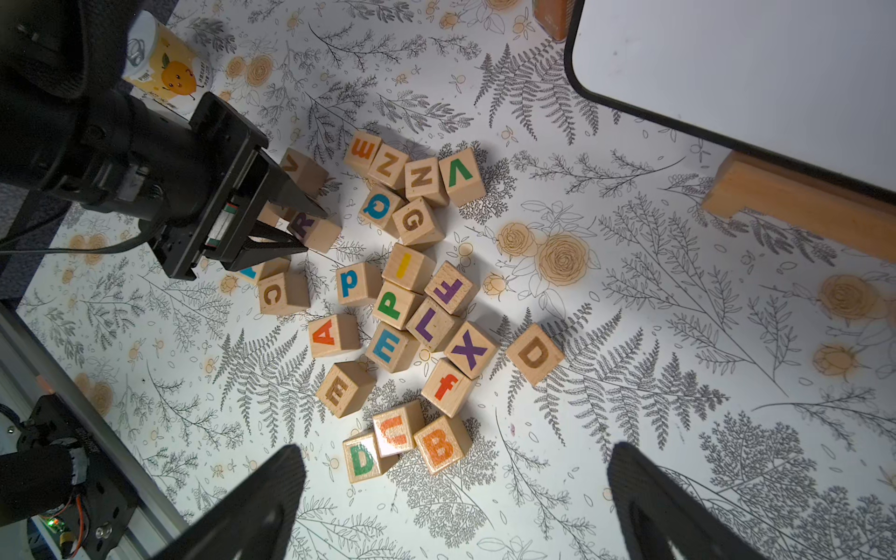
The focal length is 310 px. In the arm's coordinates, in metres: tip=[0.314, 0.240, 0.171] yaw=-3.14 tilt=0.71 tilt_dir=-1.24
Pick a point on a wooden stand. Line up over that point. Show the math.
Wooden stand: pixel (794, 204)
Spot straight below the gripper: (507, 394)
Gap right in the image ≈ 0.163 m
Gap up in the image ≈ 0.106 m
Image right, in the arm's axes = (cos(yaw), sin(yaw)) = (cos(-3.14), sin(-3.14)) = (-1.000, -0.002)
Image up, in the arm's axes = (-sin(yaw), cos(yaw)) = (0.002, -1.000)
Move = gap right × image right + gap up × image up = 0.163 × (-1.000, -0.002) + 0.106 × (0.002, -1.000) = (-0.163, -0.106) m
New position = tip + move = (0.314, 0.240) + (-0.163, -0.106) = (0.151, 0.134) m
Distance to move = √((-0.163)² + (-0.106)²) = 0.194 m
Lined up to begin with (within 0.02 m)? 0.194 ≥ 0.02, so no
